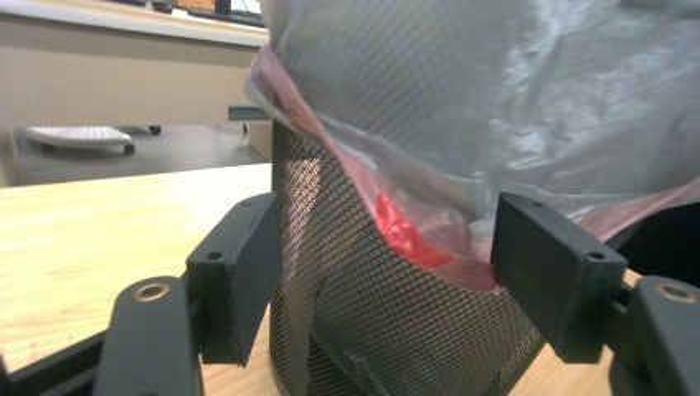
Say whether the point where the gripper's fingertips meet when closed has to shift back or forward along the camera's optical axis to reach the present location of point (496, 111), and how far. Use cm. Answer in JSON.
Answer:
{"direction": "forward", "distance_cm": 3.1}

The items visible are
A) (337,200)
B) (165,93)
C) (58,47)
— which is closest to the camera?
(337,200)

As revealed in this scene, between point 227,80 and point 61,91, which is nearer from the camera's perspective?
point 61,91

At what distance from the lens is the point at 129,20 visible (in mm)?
1205

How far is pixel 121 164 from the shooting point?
5.770 feet

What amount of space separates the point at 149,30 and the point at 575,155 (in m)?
1.48

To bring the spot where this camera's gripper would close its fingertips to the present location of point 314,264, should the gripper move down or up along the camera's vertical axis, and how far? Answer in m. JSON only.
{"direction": "down", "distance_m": 0.029}

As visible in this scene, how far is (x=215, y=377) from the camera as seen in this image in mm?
262

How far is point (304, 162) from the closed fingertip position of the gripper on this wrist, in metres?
0.08

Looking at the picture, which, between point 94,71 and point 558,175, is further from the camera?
point 94,71

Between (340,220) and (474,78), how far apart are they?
87 millimetres

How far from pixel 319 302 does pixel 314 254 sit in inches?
1.19

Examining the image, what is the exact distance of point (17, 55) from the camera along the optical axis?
1.11 metres

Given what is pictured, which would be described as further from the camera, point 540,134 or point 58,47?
point 58,47

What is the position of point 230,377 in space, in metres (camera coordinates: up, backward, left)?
(-0.133, -0.264, 0.090)

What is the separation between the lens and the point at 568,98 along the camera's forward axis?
0.14 m

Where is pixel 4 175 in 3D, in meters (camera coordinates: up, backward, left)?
(0.079, -1.251, 1.218)

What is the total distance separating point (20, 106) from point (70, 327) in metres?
1.31

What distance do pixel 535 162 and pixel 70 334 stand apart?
33.6cm

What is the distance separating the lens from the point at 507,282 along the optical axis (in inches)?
4.18

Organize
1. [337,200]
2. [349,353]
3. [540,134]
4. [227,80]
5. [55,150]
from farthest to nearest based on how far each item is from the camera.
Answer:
[55,150], [227,80], [349,353], [337,200], [540,134]

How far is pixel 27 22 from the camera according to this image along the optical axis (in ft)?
3.56

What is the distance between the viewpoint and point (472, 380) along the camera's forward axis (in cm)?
19.4

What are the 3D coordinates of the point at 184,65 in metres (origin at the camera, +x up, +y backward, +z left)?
(0.520, -1.394, 0.653)

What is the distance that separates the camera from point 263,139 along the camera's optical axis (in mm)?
2184

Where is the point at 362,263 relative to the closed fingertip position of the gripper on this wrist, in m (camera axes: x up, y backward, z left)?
(-0.025, -0.065, 0.004)

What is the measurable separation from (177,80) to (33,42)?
1.392ft
